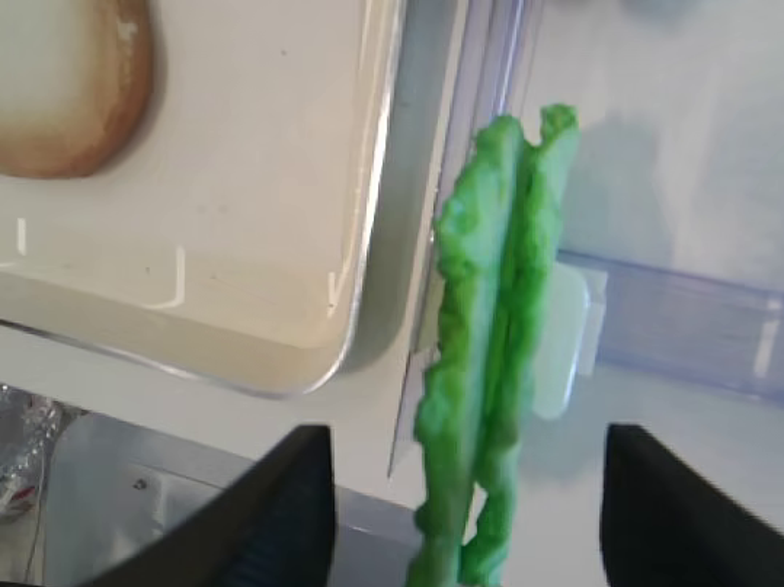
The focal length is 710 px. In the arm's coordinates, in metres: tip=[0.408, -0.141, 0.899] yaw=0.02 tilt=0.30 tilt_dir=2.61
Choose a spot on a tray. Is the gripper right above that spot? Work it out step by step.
Tray: at (205, 257)
Spot straight below the gripper: (473, 512)
Offset right in the picture ≈ -0.127 m
Offset up in the picture ≈ 0.026 m
Picture right, in the arm's axes = (cos(yaw), sin(yaw)) = (cos(0.02), sin(0.02)) = (1.000, 0.020)
Picture up, in the arm's axes = (-sin(yaw), cos(yaw)) = (-0.020, 1.000)
Move = offset right × picture right + offset up × picture up = -0.127 × (1.000, 0.020) + 0.026 × (-0.020, 1.000) = (-0.128, 0.023) m
Goal = tip + move = (0.408, -0.141) + (-0.128, 0.023) = (0.280, -0.118) m
Distance to move = √((-0.128)² + 0.023²) = 0.130 m
Lined up (within 0.02 m)? 0.130 ≥ 0.02, so no
